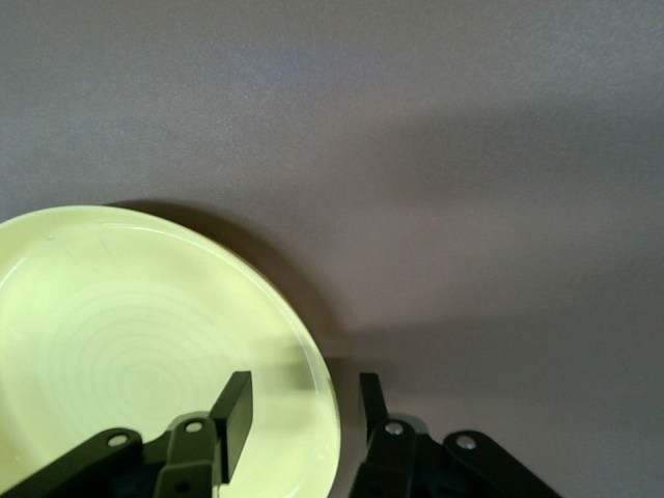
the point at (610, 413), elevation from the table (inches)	0
